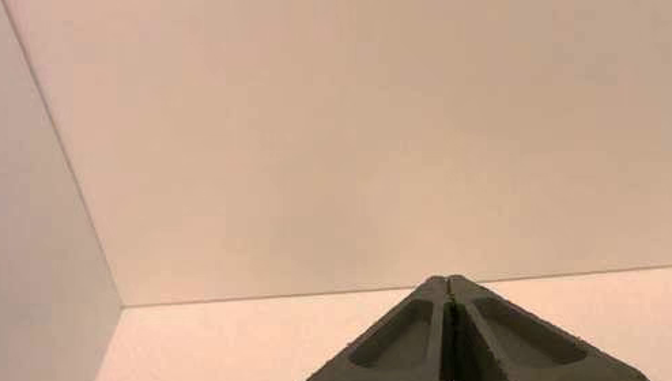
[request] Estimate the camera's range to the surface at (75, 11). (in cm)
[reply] 51.4 centimetres.
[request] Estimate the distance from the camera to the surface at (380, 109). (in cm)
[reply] Roughly 54.5 centimetres from the viewpoint.
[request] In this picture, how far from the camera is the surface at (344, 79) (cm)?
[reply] Estimated at 53.1 centimetres.
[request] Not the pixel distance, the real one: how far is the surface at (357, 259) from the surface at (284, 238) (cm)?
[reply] Best guess: 8.1 centimetres.
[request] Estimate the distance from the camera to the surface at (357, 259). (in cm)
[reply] Approximately 64.3 centimetres.
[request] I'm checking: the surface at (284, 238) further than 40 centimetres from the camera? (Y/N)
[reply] Y.
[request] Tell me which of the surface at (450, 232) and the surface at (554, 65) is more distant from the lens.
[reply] the surface at (450, 232)
